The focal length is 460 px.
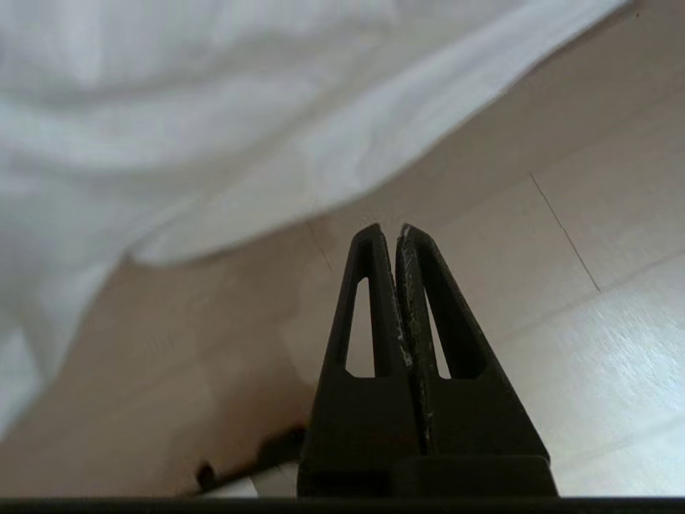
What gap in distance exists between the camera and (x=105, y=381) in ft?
2.90

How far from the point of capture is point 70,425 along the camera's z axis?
0.91m

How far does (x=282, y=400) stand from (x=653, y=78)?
76.0 cm

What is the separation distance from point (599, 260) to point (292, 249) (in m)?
0.48

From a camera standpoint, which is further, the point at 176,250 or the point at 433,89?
the point at 176,250

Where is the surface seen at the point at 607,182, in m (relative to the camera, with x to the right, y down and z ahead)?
(0.390, -0.110, 0.657)

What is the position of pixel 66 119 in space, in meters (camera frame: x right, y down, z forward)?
(-0.144, -0.072, 0.245)

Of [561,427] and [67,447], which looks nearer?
[561,427]

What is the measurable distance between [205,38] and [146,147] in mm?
93

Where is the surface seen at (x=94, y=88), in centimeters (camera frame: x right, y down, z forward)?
(-11.1, -7.6, 21.0)

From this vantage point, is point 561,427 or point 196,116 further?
point 561,427

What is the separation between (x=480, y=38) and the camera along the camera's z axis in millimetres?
334

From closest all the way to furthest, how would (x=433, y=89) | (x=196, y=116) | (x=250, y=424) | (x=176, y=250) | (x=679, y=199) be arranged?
1. (x=196, y=116)
2. (x=433, y=89)
3. (x=176, y=250)
4. (x=679, y=199)
5. (x=250, y=424)

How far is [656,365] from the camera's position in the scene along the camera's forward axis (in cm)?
65.4

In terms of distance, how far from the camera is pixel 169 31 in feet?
0.65

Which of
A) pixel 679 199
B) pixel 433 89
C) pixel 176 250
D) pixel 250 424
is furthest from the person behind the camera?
pixel 250 424

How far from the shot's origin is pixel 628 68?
65.0cm

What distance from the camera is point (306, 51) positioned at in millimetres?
212

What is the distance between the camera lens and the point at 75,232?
1.095ft

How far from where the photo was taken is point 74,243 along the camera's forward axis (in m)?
0.34

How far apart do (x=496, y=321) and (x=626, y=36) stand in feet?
1.51

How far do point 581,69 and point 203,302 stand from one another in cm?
71.8

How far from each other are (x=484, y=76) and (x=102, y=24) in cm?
27.7
